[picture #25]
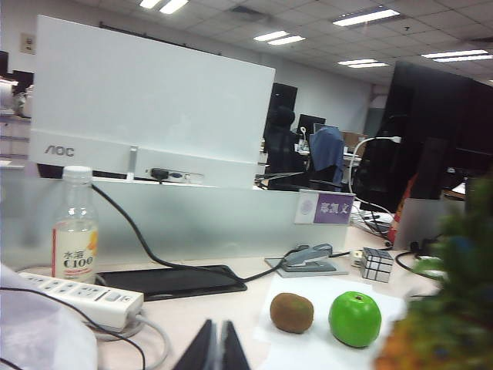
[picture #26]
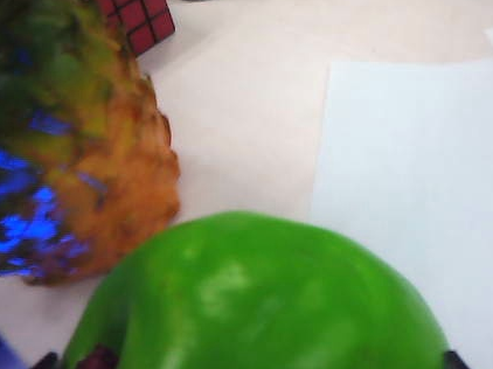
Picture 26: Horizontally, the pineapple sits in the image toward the left.
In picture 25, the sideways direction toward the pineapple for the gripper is right.
